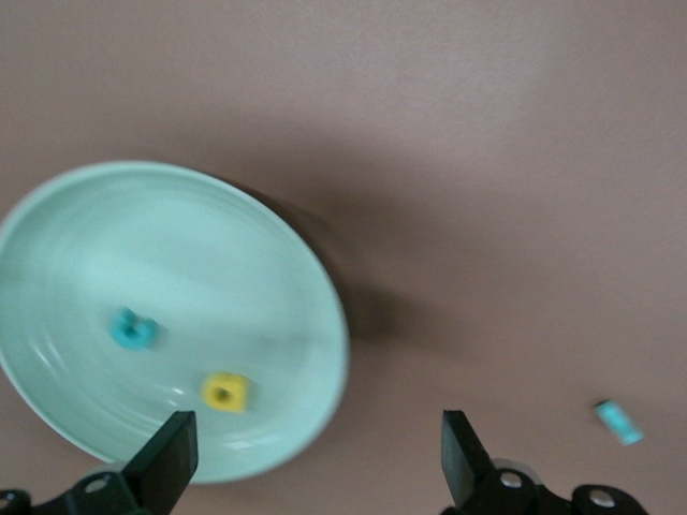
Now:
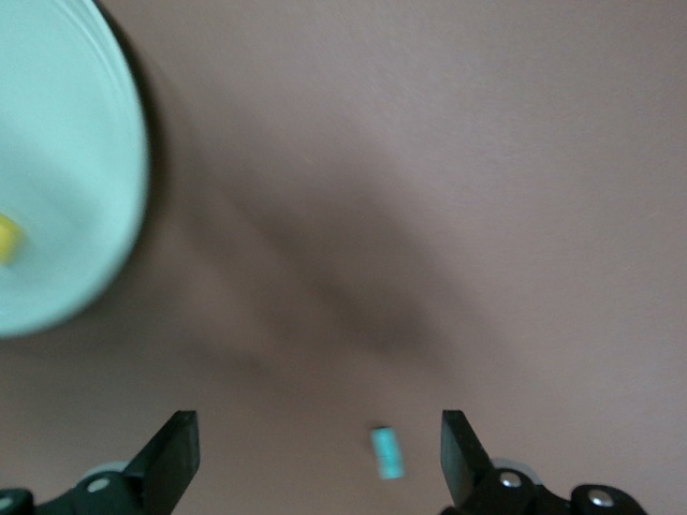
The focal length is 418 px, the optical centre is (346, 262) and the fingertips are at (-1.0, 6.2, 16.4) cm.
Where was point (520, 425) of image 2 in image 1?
out of view
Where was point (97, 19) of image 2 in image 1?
[244, 198]
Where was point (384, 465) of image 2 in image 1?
[620, 433]
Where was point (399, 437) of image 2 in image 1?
[623, 405]
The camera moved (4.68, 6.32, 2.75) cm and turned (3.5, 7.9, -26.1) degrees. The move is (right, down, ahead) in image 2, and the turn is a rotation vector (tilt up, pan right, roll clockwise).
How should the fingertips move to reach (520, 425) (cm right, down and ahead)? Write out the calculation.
Match in image 1: out of view, so can't triangulate
Estimated depth: about 23.8 cm
Right of the camera: about 10.0 cm
Down from the camera: about 9.4 cm
From the fingertips = (right, down, depth) - fingertips = (10.0, 9.4, 23.8) - (-1.0, 6.2, 16.4) = (11.0, 3.2, 7.4) cm
Would closing now pinch that exact spot? no
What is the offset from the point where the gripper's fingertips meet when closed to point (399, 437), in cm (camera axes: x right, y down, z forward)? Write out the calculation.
Match in image 1: (623, 405)
Lens distortion: small
Corrected for the turn = (623, 405) rotated by (-3.5, -7.9, 26.1) degrees = (465, 515)
Disparity in y = 515 - 437 = 78 px
Pixels from centre = 515 - 262 = 253 px
Depth = (focal length * move down - pixels from centre * move ahead) / disparity = (418 * 6.32 - 253 * 2.75) / 78 = (2641.76 - 695.75) / 78 = 1946.01 / 78 = 24.9 cm
Right of the camera = (x - centre x) * depth / focal length = (399 - 346) * 24.9 / 418 = 3.2 cm
Down from the camera = (y - centre y) * depth / focal length = (437 - 262) * 24.9 / 418 = 10.4 cm
From the fingertips = (right, down, depth) - fingertips = (3.2, 10.4, 24.9) - (-1.0, 6.2, 16.4) = (4.2, 4.2, 8.5) cm
Would closing now pinch that exact spot? no
